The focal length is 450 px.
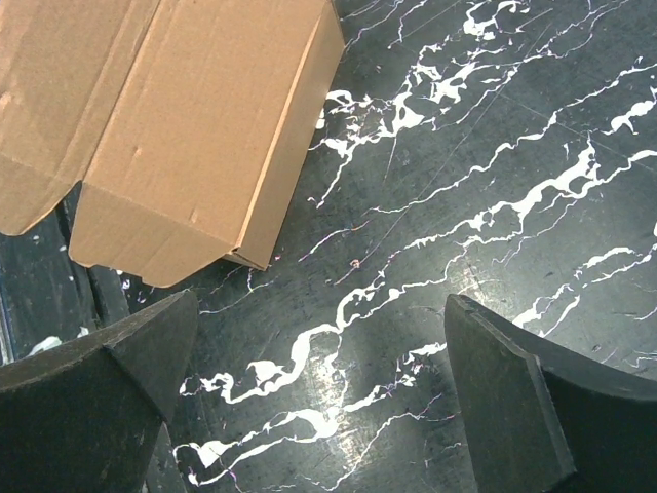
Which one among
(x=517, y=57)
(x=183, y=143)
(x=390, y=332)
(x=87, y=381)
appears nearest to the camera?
(x=87, y=381)

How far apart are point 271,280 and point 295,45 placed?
0.152 meters

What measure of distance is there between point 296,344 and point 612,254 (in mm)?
200

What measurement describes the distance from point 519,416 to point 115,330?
9.4 cm

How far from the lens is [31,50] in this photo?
0.169 meters

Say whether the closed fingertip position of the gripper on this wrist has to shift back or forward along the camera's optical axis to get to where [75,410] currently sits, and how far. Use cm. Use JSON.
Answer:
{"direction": "back", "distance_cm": 6.8}

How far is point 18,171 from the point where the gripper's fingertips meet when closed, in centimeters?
13.0

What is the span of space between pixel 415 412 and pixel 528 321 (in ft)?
0.281

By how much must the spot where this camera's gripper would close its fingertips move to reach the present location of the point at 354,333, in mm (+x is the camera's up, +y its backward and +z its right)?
(-36, -133, 21)

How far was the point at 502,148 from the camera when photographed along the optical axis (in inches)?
11.33

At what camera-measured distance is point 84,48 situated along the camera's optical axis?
0.185m

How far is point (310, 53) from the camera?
0.965 ft

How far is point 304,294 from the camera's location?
29.7 centimetres

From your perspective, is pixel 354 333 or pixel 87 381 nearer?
pixel 87 381

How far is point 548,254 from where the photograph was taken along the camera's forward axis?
0.265 meters

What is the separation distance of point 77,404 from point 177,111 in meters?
0.173

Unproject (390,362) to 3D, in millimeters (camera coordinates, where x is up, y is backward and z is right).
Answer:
(-71, -272, 38)

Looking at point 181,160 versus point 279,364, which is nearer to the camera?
point 181,160

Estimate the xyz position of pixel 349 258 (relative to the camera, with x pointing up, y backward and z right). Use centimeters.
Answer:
(-0.8, -29.5, 1.4)

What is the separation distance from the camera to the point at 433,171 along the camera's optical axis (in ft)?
0.969

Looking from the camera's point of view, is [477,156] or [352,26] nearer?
[477,156]

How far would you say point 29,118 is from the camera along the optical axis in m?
0.173

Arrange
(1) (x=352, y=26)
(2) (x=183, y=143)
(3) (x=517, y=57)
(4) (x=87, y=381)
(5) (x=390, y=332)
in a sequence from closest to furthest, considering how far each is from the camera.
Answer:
(4) (x=87, y=381) < (2) (x=183, y=143) < (5) (x=390, y=332) < (3) (x=517, y=57) < (1) (x=352, y=26)

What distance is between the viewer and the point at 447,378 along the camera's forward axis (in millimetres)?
262

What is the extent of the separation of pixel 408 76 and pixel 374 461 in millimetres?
257

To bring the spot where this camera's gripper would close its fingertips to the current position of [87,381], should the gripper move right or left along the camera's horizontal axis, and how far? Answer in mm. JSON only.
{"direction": "left", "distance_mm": 42}

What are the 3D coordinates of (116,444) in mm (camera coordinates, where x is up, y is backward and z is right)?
(-43, -97, -46)
